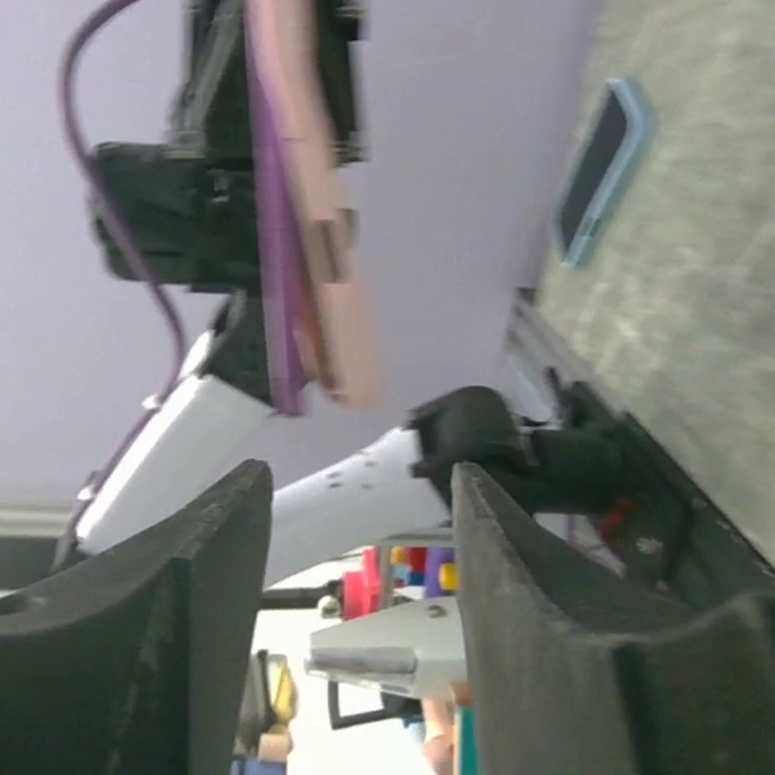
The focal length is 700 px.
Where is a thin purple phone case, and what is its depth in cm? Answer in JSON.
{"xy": [276, 222], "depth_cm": 21.0}
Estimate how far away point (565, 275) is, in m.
0.651
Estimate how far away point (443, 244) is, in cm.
73.6
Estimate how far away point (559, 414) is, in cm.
60.9
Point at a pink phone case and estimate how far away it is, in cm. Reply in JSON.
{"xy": [325, 254], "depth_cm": 20.4}
